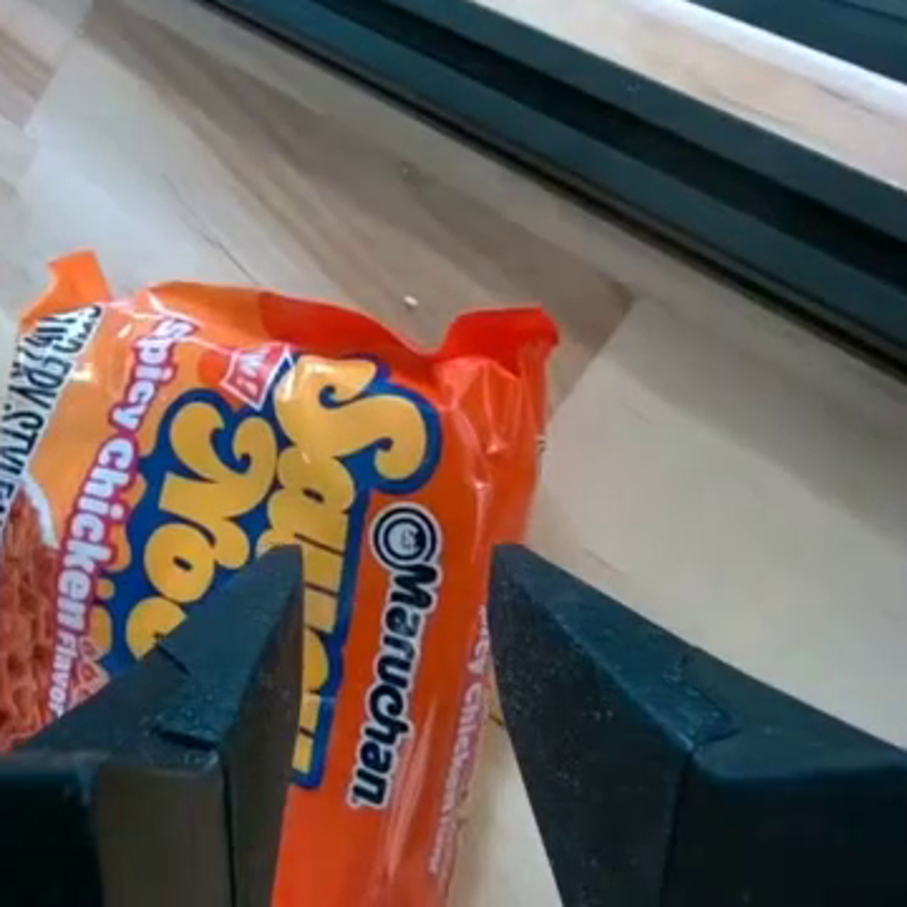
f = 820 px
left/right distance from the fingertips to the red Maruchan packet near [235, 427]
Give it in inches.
left: 1 in

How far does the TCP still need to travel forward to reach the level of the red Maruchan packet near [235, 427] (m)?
0.04 m

